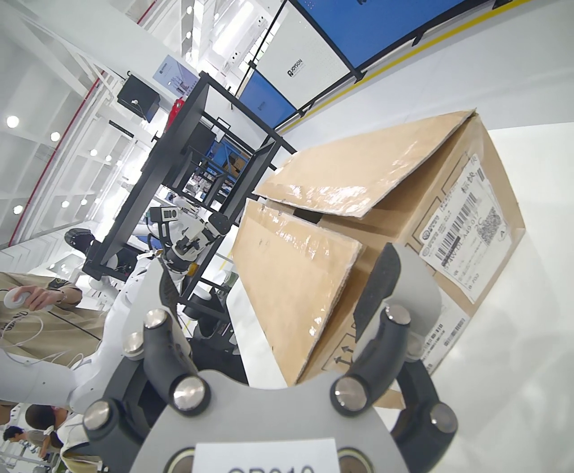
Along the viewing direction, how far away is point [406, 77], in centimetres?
172 cm
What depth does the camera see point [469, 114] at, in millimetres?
148 mm
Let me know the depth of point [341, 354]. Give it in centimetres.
16 cm
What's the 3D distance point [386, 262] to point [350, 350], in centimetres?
10 cm
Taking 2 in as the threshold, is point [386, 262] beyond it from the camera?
yes
